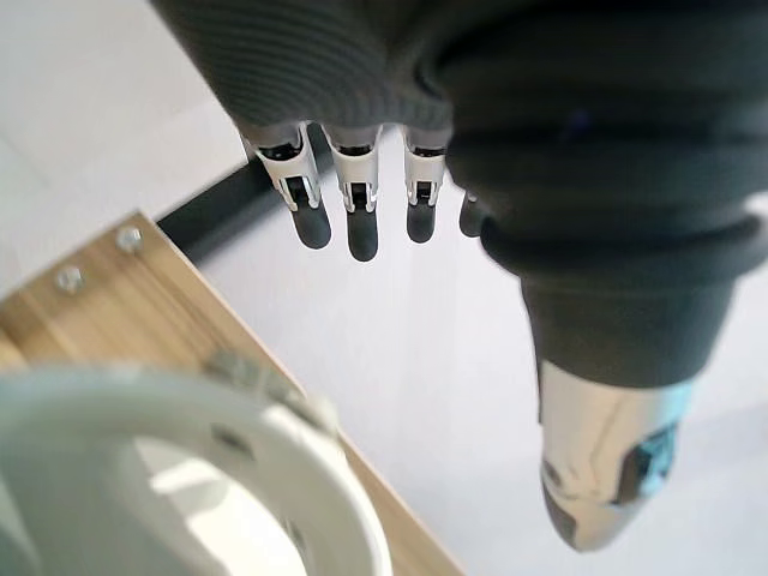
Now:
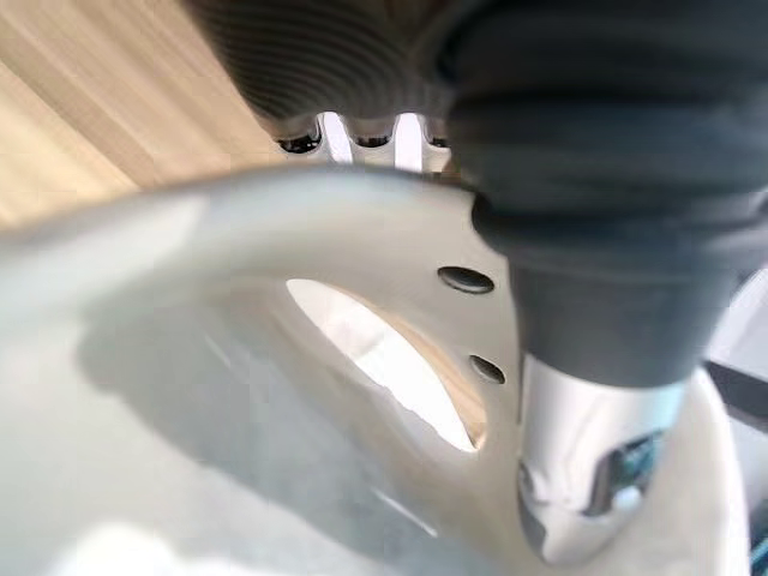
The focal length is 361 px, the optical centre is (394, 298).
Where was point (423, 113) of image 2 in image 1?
on the gripper
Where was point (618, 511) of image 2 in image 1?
on the gripper
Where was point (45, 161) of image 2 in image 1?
out of view
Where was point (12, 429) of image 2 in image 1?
out of view
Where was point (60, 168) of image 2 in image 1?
out of view
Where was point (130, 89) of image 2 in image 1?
out of view
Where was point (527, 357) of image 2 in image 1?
on the gripper
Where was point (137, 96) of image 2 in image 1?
out of view
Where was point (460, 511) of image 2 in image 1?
out of view
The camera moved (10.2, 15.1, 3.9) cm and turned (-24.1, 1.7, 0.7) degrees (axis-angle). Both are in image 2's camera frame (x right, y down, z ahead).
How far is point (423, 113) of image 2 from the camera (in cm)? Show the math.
Same point in image 1: it moves with the camera, so can't triangulate
Depth: about 6.7 cm
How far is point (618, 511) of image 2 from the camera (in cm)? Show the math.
Same point in image 1: it moves with the camera, so can't triangulate
Depth: about 6.1 cm
